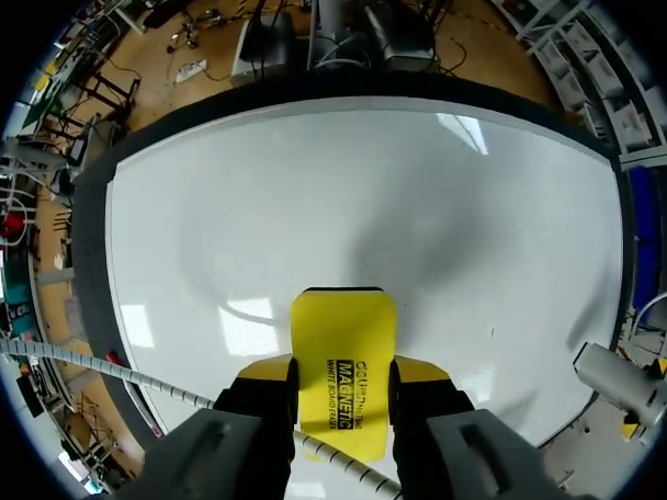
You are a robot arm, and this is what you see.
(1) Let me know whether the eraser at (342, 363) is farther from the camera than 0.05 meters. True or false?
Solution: True
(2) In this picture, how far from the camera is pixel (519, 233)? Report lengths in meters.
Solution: About 0.182 meters
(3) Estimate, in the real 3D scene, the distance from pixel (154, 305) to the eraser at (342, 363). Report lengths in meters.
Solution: About 0.227 meters
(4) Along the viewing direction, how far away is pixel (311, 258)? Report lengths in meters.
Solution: About 0.188 meters
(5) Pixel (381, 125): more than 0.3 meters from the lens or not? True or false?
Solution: False
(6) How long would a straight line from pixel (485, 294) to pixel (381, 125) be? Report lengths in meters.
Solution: About 0.186 meters
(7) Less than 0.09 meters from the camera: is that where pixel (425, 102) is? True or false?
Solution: False
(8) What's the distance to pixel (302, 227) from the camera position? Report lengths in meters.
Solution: About 0.187 meters
